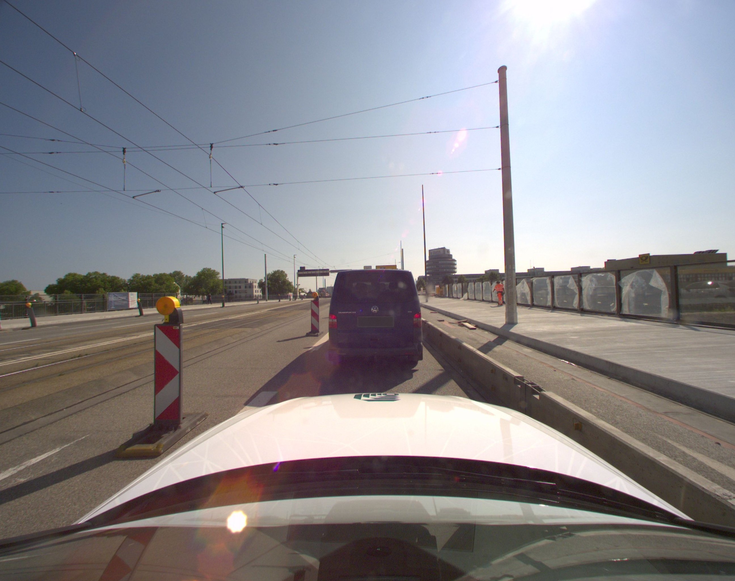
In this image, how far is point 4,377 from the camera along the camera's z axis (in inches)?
182

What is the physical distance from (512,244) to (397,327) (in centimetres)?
747

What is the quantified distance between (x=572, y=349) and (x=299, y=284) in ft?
253

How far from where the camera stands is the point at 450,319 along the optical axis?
14781 mm

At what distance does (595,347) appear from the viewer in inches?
238

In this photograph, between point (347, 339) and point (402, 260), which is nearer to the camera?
point (347, 339)

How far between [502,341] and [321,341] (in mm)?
5522

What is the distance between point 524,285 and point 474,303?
4.44 m

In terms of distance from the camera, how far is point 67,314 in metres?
24.8

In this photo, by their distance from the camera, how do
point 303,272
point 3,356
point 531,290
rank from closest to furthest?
point 3,356 < point 531,290 < point 303,272

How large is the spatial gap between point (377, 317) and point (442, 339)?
223 centimetres

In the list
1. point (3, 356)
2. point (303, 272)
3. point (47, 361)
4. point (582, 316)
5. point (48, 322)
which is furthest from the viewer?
point (303, 272)

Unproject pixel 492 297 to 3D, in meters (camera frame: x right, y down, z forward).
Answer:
(9.87, 0.67, 22.74)

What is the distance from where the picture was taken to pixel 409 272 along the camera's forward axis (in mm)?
5353

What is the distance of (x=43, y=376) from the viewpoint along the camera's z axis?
4621 mm

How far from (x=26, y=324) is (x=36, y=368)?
67.9 ft

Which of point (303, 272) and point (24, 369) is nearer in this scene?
point (24, 369)

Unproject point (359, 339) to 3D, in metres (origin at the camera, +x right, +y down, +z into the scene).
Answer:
(-0.24, 0.93, 5.08)

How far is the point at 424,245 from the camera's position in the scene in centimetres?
2835

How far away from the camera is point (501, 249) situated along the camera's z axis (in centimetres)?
1051

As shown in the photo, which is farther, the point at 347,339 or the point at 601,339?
the point at 601,339

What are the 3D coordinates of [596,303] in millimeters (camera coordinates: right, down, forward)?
(9896, 656, 12172)

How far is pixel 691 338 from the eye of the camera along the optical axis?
6386 millimetres
